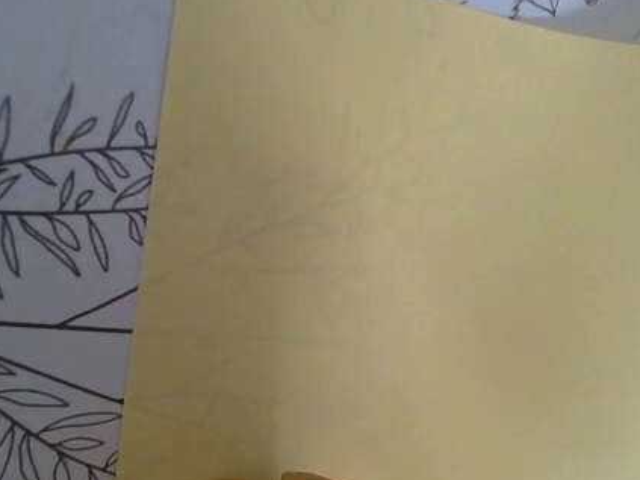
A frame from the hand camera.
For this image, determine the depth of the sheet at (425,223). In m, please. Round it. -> 0.09 m
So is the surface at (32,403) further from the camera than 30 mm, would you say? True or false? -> true
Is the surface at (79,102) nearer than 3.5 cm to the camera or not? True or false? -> false
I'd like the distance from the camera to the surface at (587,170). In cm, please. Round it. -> 11 cm
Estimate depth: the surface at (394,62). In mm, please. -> 76 mm
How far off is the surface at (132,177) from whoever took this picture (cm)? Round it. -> 6 cm
